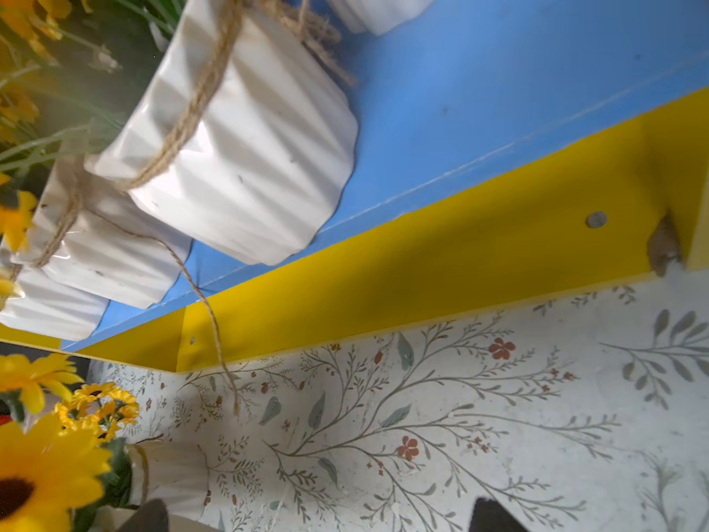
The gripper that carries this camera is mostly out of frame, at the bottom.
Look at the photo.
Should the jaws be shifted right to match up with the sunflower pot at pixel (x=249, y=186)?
no

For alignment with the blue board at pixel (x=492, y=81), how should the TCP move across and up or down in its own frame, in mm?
The gripper should go 59mm to the right and 100mm up.

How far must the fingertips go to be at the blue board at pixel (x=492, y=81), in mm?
Looks like 146mm.

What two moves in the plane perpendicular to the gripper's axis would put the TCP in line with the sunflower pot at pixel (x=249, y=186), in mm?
It's 29mm to the left and 68mm up.

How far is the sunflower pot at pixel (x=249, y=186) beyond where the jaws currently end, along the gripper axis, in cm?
About 8cm, forward only.

